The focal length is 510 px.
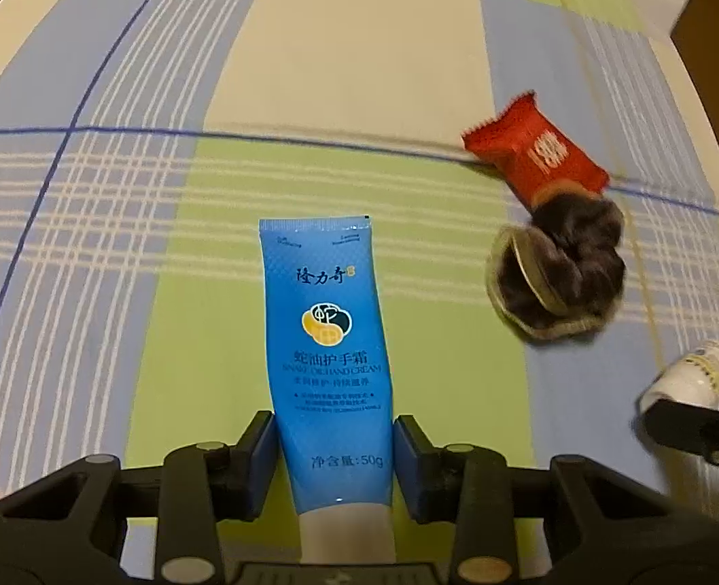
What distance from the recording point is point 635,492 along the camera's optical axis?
3.05 inches

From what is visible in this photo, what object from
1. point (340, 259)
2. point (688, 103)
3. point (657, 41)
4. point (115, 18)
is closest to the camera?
point (340, 259)

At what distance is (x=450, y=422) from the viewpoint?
17.8cm

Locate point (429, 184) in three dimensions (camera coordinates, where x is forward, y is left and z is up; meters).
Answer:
(0.226, -0.032, 0.049)

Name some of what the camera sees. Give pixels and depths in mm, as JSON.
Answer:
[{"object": "blue hand cream tube", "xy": [325, 340], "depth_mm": 150}]

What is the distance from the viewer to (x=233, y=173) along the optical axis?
0.22 metres

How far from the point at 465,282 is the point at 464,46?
160 millimetres

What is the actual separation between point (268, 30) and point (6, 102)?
15.9 centimetres

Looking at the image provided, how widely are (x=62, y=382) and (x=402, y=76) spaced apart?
0.22 meters

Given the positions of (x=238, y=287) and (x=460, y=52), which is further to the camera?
(x=460, y=52)

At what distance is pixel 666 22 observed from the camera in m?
0.34

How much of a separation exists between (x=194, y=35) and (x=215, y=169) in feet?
0.35

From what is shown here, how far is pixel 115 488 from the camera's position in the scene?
0.08 meters

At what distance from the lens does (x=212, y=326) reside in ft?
0.60

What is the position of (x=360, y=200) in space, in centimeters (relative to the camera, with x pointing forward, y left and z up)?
(21.7, -0.1, 4.0)

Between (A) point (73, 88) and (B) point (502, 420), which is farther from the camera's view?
(A) point (73, 88)

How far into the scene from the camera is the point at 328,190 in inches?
8.57

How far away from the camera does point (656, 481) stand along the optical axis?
174 millimetres
